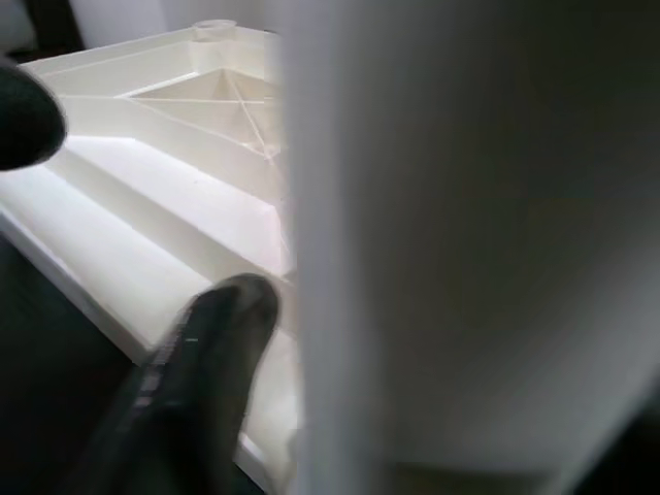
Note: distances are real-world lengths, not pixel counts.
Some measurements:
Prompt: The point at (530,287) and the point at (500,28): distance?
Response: 4.6 centimetres

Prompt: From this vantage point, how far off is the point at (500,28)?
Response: 6.2 centimetres

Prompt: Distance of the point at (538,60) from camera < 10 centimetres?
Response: yes

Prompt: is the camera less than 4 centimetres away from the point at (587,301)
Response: no

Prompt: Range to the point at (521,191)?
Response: 6.7 centimetres

